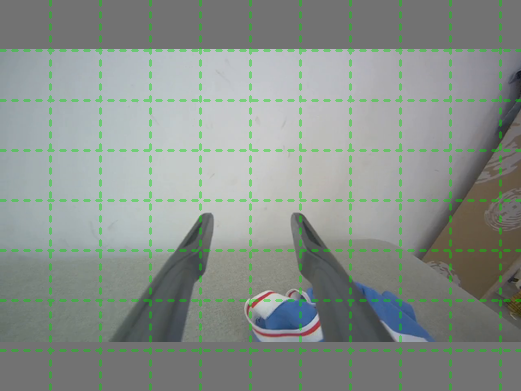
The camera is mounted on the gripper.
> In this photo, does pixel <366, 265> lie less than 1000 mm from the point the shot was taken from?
yes
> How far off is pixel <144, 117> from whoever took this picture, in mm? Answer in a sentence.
The estimated depth of pixel <144, 117> from the camera is 351 mm.
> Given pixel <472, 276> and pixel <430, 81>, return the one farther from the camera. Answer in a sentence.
When pixel <472, 276> and pixel <430, 81> are compared by camera distance, the farther is pixel <472, 276>.
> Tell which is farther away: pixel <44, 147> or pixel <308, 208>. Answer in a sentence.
Comparing pixel <308, 208> and pixel <44, 147>, the more distant object is pixel <308, 208>.
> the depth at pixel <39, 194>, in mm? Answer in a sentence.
The camera sees pixel <39, 194> at a depth of 352 mm.
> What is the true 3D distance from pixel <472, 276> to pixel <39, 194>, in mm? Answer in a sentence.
The actual distance between pixel <472, 276> and pixel <39, 194> is close to 1390 mm.
